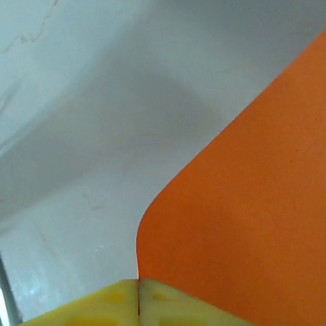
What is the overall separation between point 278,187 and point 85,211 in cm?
13.0

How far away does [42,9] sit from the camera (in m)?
0.343

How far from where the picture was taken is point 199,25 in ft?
0.678

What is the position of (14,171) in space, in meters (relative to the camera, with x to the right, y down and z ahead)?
(-0.138, 0.008, 0.298)

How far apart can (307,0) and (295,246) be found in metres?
0.117

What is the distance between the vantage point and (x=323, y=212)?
5.34 inches

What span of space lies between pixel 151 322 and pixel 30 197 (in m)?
0.232

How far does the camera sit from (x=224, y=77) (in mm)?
186

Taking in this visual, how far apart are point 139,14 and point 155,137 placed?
0.101m

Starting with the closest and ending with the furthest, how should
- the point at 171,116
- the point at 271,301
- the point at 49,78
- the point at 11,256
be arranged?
the point at 271,301 < the point at 171,116 < the point at 11,256 < the point at 49,78

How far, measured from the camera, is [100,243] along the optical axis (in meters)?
0.210

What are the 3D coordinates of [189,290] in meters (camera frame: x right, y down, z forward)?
(0.012, 0.061, 0.158)

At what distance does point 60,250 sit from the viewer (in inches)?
9.11

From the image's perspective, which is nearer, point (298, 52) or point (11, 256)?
point (298, 52)

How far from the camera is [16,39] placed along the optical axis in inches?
14.41

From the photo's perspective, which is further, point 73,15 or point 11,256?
point 73,15

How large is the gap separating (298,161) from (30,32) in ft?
1.031

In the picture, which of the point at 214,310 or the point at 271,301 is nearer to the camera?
the point at 214,310

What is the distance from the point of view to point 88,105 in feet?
0.832

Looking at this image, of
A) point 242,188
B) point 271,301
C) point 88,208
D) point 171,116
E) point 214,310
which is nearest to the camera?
point 214,310

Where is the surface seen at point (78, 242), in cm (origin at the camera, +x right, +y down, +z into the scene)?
(-5.7, 5.5, 22.2)

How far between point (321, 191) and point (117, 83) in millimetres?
155

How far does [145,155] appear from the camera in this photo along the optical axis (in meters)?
0.206
